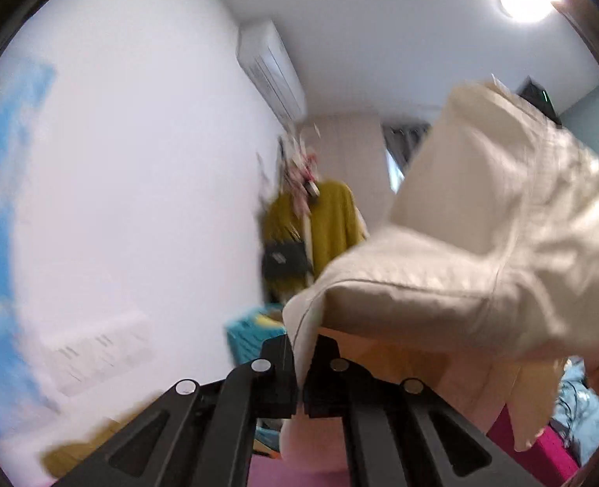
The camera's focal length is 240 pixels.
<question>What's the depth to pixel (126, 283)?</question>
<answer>Looks like 414 millimeters.</answer>
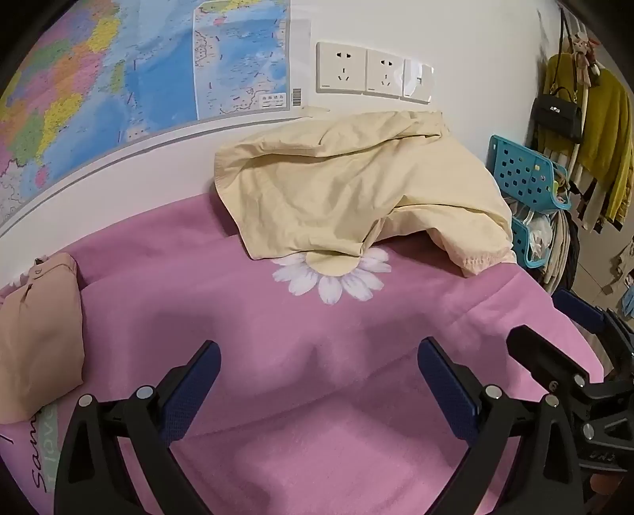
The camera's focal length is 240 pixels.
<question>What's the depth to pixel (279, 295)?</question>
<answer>Looks like 254 millimeters.</answer>
